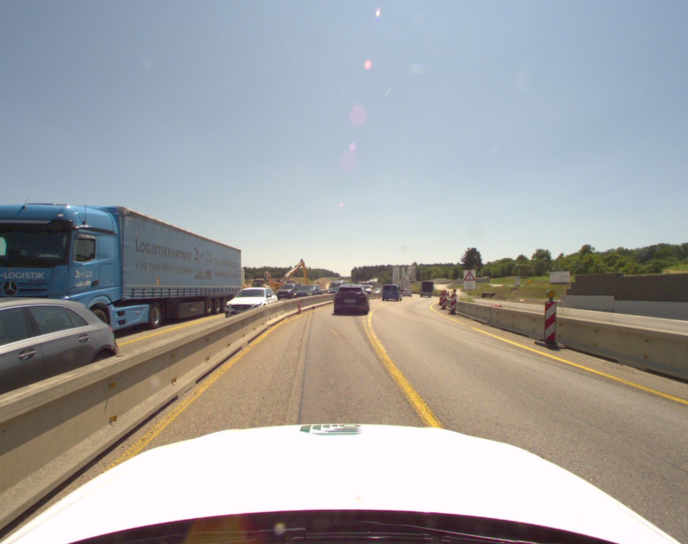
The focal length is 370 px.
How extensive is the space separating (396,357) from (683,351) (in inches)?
193

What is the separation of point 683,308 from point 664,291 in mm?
2994

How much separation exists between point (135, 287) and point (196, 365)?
25.2 ft

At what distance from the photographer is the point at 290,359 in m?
7.57

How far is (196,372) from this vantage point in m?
5.74

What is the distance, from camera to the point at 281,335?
1127 cm

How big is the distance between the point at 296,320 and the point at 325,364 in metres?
9.18

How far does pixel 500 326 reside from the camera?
47.7ft

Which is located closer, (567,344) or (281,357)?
(281,357)

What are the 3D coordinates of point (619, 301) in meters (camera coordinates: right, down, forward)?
(35.37, 3.80, 50.03)

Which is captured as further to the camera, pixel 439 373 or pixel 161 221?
pixel 161 221

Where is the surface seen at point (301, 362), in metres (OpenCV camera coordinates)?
(-0.84, 1.76, 7.20)

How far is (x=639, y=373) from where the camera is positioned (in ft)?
23.2

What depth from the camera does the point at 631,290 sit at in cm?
4874

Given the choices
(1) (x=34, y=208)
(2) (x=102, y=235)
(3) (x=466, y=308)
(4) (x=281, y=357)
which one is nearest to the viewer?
(4) (x=281, y=357)

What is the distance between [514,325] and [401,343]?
5.59m

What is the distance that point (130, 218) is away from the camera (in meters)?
11.9

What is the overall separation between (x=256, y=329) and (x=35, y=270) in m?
5.74

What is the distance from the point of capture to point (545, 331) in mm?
10296

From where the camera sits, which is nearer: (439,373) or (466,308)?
(439,373)

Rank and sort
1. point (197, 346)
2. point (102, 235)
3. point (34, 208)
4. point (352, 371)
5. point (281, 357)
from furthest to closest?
point (102, 235)
point (34, 208)
point (281, 357)
point (352, 371)
point (197, 346)

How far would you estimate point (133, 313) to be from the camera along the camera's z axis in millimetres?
11976

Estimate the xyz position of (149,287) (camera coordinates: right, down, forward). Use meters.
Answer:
(-6.97, 0.55, 12.96)
